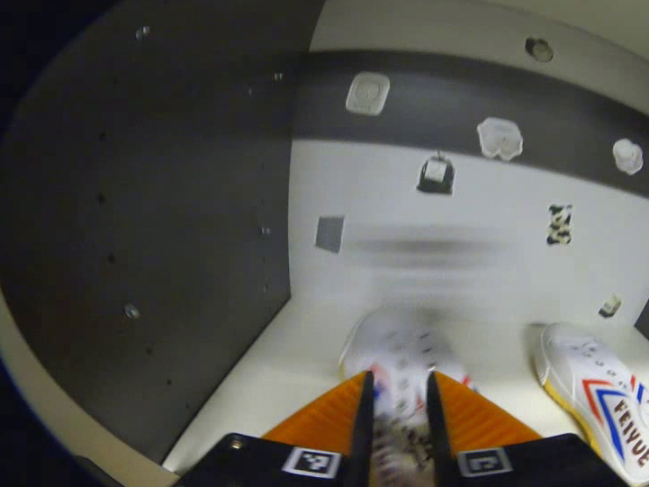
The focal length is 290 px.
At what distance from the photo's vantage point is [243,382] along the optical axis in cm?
21.4

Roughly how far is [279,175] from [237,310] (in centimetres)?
14.7

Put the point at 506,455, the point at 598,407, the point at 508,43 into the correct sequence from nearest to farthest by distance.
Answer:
the point at 506,455, the point at 598,407, the point at 508,43

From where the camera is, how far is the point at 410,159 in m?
0.263

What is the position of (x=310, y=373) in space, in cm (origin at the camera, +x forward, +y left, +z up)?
(22.5, 1.8, -12.4)

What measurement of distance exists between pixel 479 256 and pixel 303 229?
20.0 centimetres

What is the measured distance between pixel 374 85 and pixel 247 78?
0.127m

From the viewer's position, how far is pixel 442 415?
0.088 m

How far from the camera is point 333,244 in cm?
32.3

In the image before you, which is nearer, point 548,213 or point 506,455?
point 506,455

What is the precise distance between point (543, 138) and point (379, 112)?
17.2cm

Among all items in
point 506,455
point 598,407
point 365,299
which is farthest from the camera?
point 365,299

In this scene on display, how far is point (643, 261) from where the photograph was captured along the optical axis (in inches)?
7.48

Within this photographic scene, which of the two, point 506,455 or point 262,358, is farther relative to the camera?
point 262,358

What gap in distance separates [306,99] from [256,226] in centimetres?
15.0

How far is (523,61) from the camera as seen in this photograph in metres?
0.181

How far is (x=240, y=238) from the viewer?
233mm

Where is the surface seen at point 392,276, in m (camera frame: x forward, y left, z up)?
(0.322, -0.078, -0.044)

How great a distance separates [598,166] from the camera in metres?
0.198

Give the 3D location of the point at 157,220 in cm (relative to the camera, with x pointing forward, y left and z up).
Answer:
(14.4, 9.7, 1.5)

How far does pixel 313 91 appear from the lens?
9.97 inches

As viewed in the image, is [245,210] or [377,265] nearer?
[245,210]

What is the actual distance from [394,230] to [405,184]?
58 mm
